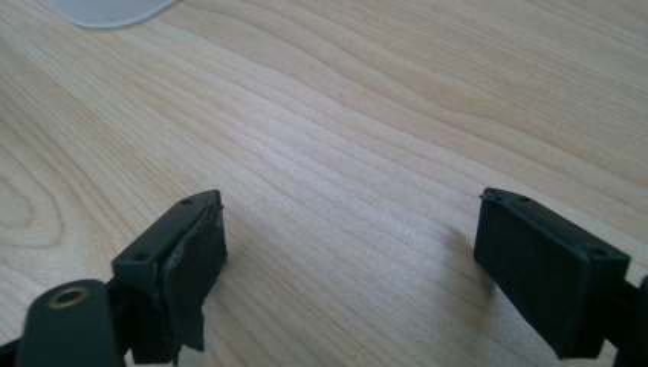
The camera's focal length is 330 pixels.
> Give the 3D distance separating pixel (410, 77) and pixel (462, 250). Answer in mm. A rough figure will do.
76mm
> quick q: pixel (462, 250) farther from cam than pixel (158, 349)? Yes or no?
yes
> between pixel (152, 231) and pixel (26, 250) which is further from camera
pixel (26, 250)
> Pixel (410, 77) closer than pixel (225, 193)? Yes or no?
no
> So how far away from us is pixel (630, 167) in this picture? Answer in mm. A rough figure will do.
120mm
